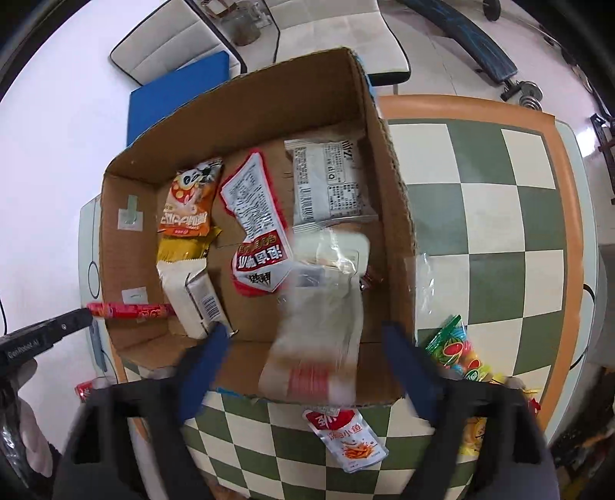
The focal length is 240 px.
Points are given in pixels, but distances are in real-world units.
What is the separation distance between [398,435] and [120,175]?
49.3cm

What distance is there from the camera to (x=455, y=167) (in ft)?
0.646

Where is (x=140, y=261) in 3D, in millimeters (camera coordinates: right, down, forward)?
(-232, 1, 275)

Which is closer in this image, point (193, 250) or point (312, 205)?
point (312, 205)

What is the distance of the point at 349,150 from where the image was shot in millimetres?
196

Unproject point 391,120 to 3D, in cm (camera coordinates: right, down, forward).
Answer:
(9.4, -15.3, 21.5)

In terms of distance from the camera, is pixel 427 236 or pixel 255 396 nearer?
pixel 255 396

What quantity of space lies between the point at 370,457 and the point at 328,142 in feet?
1.220

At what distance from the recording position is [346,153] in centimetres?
19.7

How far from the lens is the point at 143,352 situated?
0.222 metres

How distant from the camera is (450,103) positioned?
0.190 meters

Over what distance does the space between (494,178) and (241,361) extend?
1.048 ft

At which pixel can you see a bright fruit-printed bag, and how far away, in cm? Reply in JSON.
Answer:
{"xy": [457, 354], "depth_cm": 17.9}

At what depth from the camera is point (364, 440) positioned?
22.3 cm

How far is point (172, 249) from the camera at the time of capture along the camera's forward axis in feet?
0.820

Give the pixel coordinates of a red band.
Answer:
(309, 382)

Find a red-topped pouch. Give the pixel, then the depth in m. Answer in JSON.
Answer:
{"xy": [346, 439], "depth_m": 0.228}

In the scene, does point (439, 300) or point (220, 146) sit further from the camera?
point (220, 146)

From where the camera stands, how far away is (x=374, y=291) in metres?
0.216

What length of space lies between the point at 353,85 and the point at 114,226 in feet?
1.048
